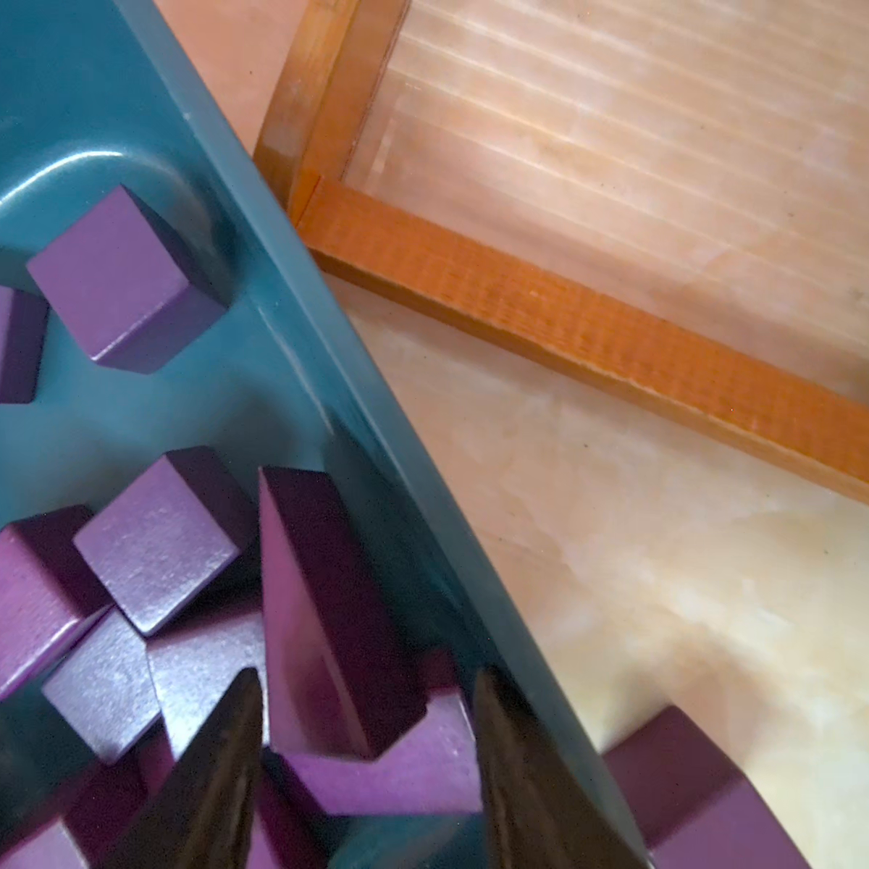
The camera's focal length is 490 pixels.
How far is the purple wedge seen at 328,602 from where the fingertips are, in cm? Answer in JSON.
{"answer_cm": 1.8}

